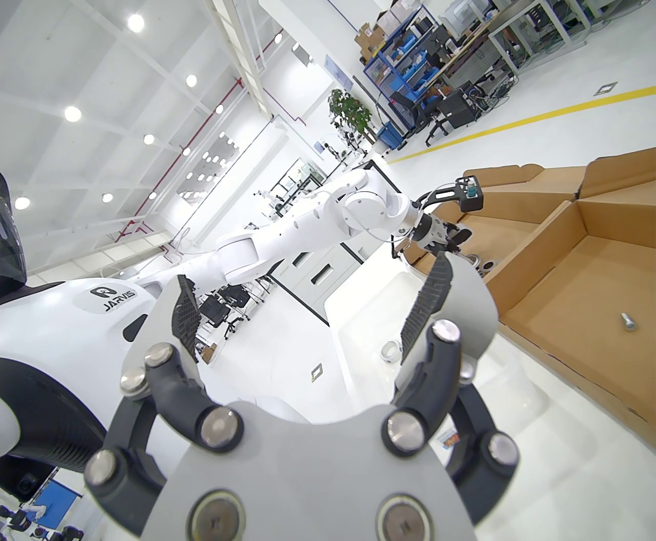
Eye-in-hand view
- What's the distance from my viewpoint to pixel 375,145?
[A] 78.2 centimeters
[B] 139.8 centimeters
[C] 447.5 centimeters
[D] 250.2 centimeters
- C
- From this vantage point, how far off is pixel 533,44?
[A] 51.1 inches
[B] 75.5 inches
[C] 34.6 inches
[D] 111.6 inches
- D
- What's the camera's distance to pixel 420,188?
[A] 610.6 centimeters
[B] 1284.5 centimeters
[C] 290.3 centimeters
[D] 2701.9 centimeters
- C
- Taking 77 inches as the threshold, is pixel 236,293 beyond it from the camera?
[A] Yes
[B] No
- A
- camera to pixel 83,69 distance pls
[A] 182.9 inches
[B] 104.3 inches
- B
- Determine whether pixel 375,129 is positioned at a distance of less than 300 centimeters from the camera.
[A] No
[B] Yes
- A
